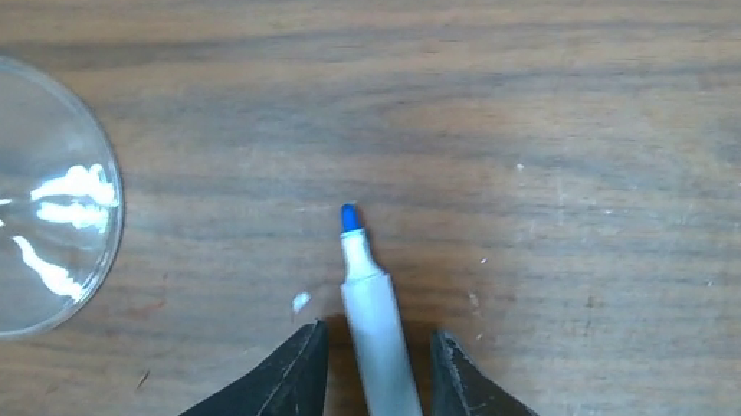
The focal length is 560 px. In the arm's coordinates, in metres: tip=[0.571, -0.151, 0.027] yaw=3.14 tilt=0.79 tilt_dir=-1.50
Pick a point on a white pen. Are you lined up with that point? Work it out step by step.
White pen: at (367, 294)
Spot straight below the gripper: (376, 340)
Error right in the image ≈ -0.002 m
Error up in the image ≈ 0.012 m
Image right, in the arm's axes = (cos(yaw), sin(yaw)) = (cos(3.14), sin(3.14)) = (-1.000, 0.002)
Image up, in the arm's axes = (-sin(yaw), cos(yaw)) = (-0.002, -1.000)
Move = error right · image right + error up · image up = -0.002 · (-1.000, 0.002) + 0.012 · (-0.002, -1.000) = (0.002, -0.012) m
Target = tip + move = (0.571, -0.151) + (0.002, -0.012) = (0.573, -0.163) m
Length of the move = √(0.002² + (-0.012)²) = 0.012 m
Lined up (within 0.02 m)? 0.012 < 0.02, so yes
